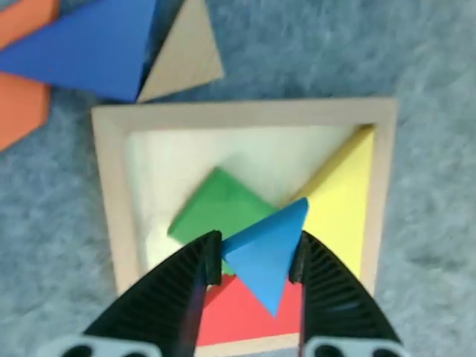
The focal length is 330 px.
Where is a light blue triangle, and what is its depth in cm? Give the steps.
Position in the image: (264, 256)
Edge pixels: (228, 238), (292, 257)
Size in the image = √((292 − 228)² + (257 − 238)²) = 67 px
Actual size ≈ 2.3 cm
Depth = focal length × actual size / size in the image = 330 × 2.3 / 67 = 11.3 cm
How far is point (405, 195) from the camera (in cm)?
16.5
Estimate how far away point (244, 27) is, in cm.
13.0
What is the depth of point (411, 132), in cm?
15.5
